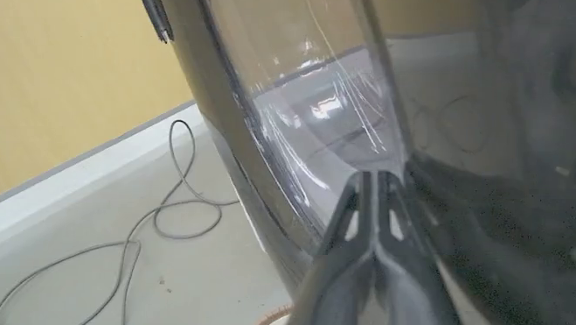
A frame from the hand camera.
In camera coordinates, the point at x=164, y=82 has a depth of 116.9 cm.
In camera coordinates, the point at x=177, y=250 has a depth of 88.3 cm.
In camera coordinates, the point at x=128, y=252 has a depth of 91.8 cm.
